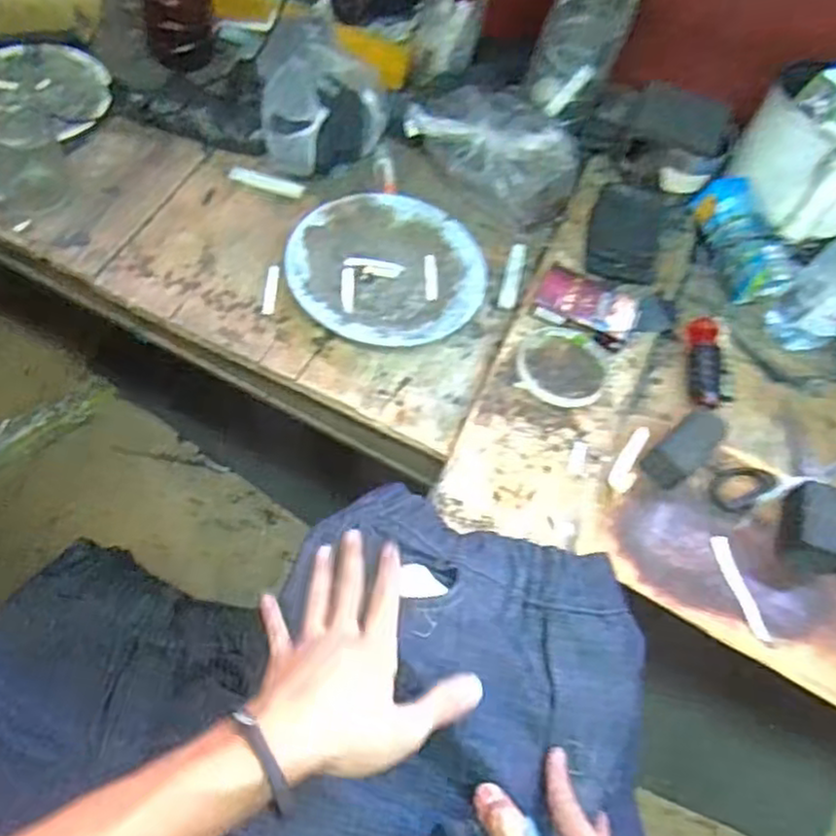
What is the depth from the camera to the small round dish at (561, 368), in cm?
66.3
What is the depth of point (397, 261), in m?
0.700
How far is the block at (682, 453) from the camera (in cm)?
61.7
